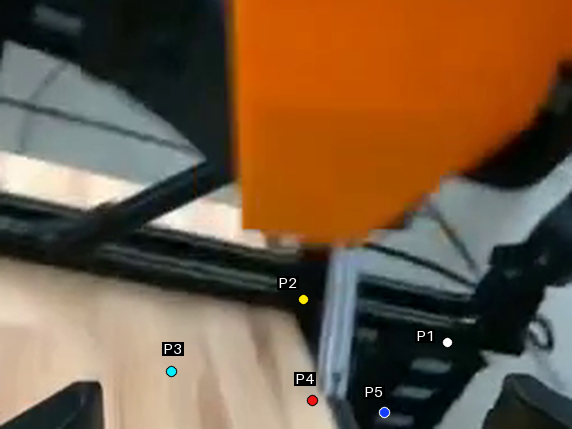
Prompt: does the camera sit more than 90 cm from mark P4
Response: No.

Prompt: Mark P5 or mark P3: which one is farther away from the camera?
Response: mark P5

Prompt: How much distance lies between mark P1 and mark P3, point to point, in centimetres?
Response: 33.2

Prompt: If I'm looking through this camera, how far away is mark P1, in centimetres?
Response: 76.6

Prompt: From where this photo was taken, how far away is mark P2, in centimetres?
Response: 69.5

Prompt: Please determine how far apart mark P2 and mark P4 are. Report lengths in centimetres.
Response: 12.1

